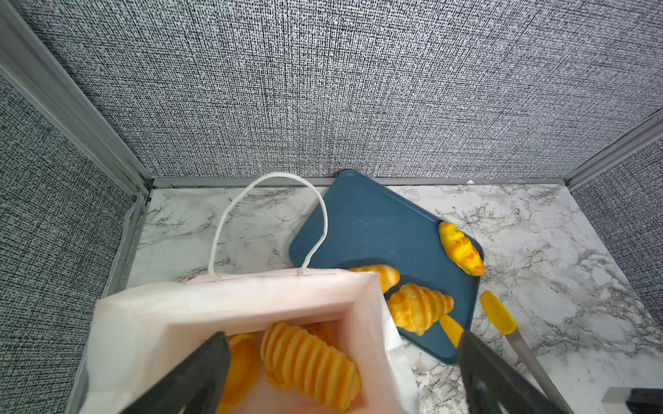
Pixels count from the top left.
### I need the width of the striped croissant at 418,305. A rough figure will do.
Close to 9 cm.

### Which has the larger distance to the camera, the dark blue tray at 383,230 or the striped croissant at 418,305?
My answer is the dark blue tray.

